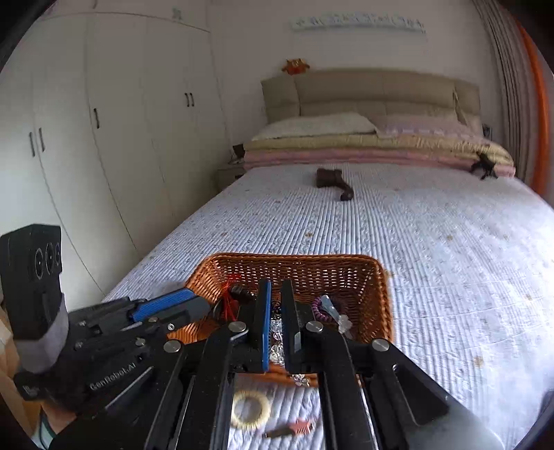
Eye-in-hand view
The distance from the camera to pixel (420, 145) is 86.1 centimetres.
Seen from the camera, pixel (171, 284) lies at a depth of 40.3 centimetres.
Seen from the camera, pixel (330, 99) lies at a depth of 135.0 centimetres.
